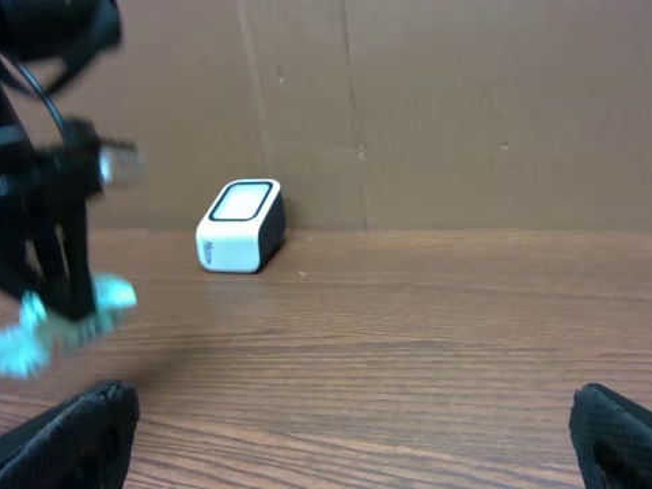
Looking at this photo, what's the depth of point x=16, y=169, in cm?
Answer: roughly 26.3 centimeters
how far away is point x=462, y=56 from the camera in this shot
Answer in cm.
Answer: roughly 52.0 centimeters
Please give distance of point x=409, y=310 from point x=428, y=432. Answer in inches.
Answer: roughly 6.2 inches
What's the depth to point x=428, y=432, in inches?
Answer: roughly 12.2 inches
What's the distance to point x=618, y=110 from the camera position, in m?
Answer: roughly 0.488 meters
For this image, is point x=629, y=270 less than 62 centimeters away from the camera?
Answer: yes
